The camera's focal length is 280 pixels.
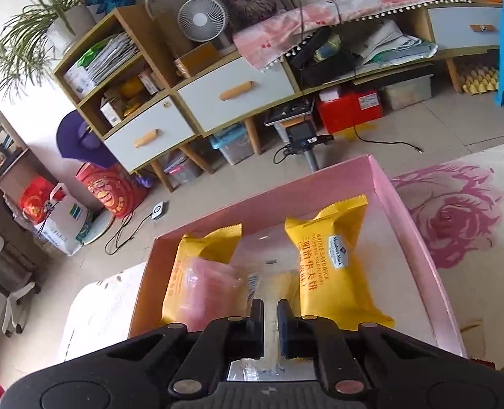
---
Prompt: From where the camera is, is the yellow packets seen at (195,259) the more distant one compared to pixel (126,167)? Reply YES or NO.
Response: NO

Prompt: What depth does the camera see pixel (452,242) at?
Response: Close to 18 cm.

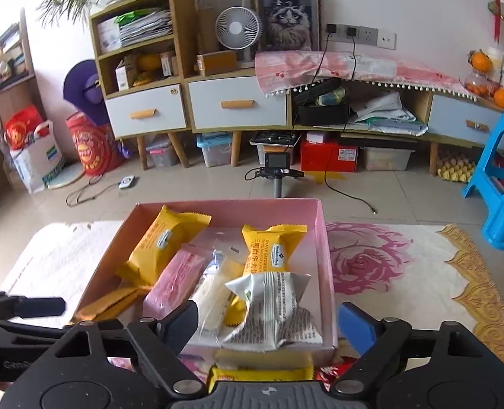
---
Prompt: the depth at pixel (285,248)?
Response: It's 28 cm away.

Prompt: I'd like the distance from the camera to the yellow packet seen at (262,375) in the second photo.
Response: Depth: 19 cm.

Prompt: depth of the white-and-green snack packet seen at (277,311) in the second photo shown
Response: I'd say 19 cm.

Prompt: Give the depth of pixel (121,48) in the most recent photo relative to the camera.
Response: It's 91 cm away.

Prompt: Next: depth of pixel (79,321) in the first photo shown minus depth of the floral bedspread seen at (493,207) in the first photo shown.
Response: 18 cm more distance.

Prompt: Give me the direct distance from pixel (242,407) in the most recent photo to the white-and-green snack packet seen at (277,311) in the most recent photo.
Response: approx 16 cm

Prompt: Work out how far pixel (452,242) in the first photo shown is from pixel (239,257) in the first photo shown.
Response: About 21 cm apart.

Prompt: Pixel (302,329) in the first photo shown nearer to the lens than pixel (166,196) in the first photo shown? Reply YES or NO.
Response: YES

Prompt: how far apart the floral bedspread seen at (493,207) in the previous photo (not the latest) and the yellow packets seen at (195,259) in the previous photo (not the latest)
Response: Approximately 28 cm.

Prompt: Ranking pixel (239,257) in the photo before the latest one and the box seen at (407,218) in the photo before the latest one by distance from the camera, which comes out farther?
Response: Pixel (239,257) in the photo before the latest one is more distant.

